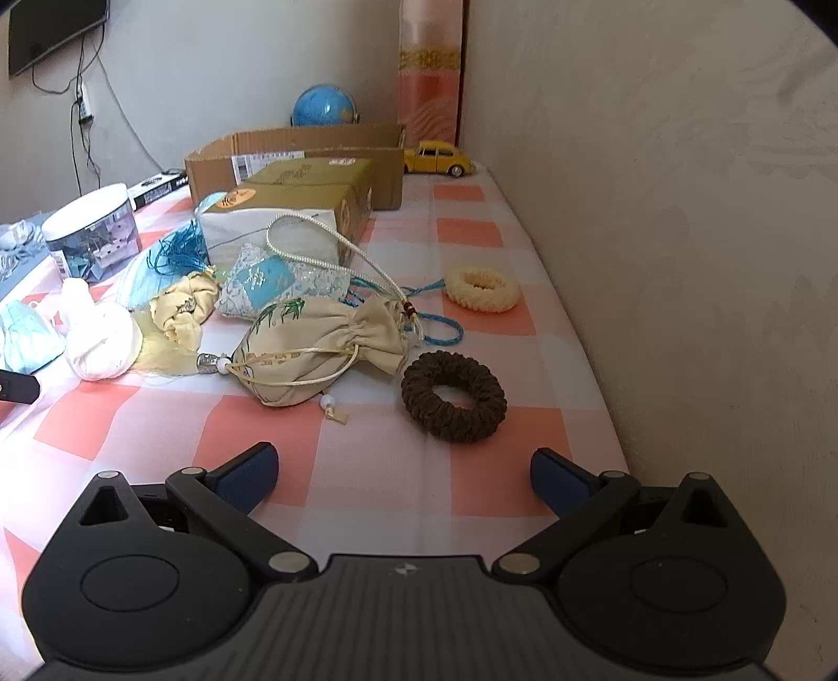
To fit around the brown scrunchie, the fingers should spread 47 millimetres.
For the yellow toy car versus the blue globe, the deeper object is the blue globe.
Seen from the camera, of the brown scrunchie and the brown cardboard box seen at [216, 168] the further one is the brown cardboard box.
The actual distance between the blue globe seen at [324, 105] and the brown cardboard box seen at [216, 168] is close to 837 millimetres.
